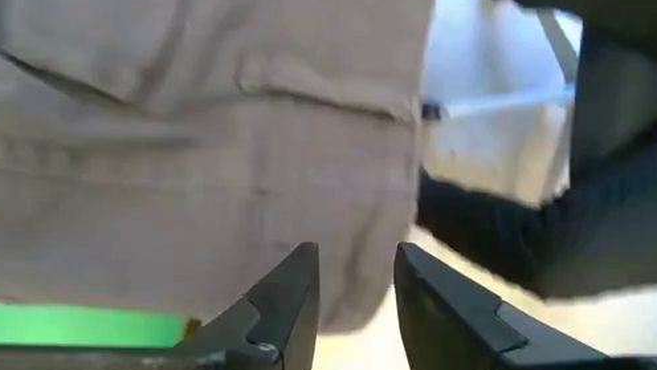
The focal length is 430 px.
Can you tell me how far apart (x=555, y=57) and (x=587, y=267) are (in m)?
0.685

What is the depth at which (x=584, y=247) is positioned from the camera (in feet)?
1.978

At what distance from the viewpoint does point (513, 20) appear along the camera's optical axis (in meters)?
1.086

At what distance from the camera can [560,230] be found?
624mm

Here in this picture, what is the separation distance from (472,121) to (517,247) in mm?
528

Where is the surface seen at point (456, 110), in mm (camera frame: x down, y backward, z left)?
(-184, -1081, -314)

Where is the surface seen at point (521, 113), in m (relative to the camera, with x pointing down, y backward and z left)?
(-0.185, -1.137, -0.497)

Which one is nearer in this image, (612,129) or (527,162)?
(612,129)

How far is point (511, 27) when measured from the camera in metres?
1.087

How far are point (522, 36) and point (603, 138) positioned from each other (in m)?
0.561

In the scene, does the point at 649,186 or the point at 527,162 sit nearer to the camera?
the point at 649,186

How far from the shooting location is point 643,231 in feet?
1.882

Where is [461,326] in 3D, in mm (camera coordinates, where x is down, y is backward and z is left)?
(21, -66, -20)

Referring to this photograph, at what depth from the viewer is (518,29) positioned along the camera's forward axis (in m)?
1.091

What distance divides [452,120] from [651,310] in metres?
0.946

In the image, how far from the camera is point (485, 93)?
43.37 inches

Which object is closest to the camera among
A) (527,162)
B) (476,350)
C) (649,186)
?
(476,350)

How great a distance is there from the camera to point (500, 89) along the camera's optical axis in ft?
3.634

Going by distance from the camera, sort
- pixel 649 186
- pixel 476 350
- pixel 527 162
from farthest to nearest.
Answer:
pixel 527 162 → pixel 649 186 → pixel 476 350

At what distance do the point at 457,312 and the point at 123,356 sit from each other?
5.1cm

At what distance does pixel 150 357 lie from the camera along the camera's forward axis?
3.4 cm

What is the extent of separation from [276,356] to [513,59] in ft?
3.914
